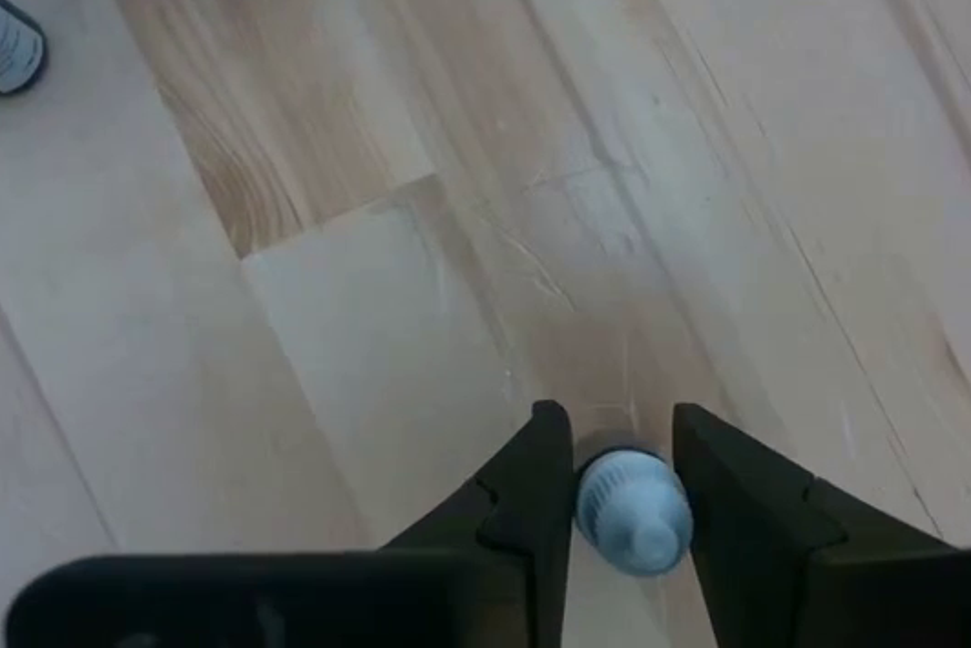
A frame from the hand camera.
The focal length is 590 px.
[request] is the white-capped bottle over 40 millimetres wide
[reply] no
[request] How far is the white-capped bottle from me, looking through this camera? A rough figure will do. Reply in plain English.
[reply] Approximately 79 millimetres.
